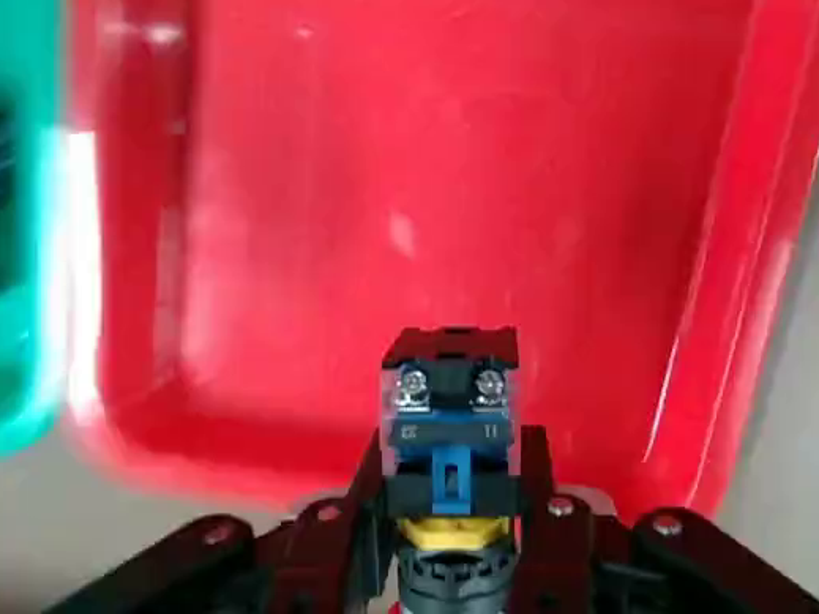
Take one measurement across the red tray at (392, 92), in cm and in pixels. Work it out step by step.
True span ≈ 26.7 cm
Opposite edges: (71, 186), (808, 186)
Span in pixels = 808 - 71 = 737 px
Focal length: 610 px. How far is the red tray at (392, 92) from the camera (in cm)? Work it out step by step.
Depth = focal length * true span / span in pixels = 610 * 26.7 / 737 = 22.1 cm
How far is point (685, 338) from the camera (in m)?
0.256
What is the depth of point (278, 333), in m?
0.262
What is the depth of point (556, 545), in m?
0.096
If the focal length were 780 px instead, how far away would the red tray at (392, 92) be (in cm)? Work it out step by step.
Depth = focal length * true span / span in pixels = 780 * 26.7 / 737 = 28.3 cm
